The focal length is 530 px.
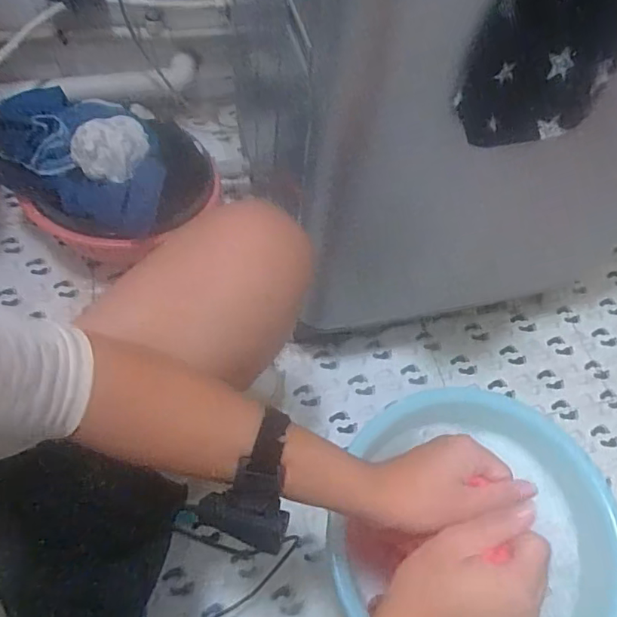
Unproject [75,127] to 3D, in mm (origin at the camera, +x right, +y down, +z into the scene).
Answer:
(-372, -288, 844)

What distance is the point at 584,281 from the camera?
109.5 cm

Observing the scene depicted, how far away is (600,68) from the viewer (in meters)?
0.43

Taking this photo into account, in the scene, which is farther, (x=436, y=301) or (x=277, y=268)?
(x=436, y=301)

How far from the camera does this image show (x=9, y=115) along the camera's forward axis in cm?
89.3

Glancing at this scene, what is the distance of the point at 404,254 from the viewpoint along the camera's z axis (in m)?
0.85

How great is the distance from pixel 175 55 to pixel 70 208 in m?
0.47

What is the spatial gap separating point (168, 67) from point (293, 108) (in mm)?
280

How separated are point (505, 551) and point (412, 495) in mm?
72

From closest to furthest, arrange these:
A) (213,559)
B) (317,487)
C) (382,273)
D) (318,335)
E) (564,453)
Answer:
(317,487)
(564,453)
(213,559)
(382,273)
(318,335)

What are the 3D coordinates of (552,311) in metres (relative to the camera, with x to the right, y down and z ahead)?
(0.473, 0.007, 1.027)

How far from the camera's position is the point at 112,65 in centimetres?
113.2

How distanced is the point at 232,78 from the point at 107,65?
0.869ft

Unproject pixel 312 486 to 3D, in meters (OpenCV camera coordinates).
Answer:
(0.003, 0.132, 0.394)

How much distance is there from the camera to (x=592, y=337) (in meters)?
1.02

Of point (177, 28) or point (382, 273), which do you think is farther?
point (177, 28)

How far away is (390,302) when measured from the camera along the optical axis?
89.3cm

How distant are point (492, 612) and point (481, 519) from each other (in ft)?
0.19

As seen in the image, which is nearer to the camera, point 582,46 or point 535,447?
point 582,46

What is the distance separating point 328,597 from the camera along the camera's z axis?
761 millimetres

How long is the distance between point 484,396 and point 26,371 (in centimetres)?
53.0

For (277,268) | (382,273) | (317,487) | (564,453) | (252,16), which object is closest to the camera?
(317,487)

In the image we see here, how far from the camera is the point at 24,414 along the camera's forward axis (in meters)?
0.33
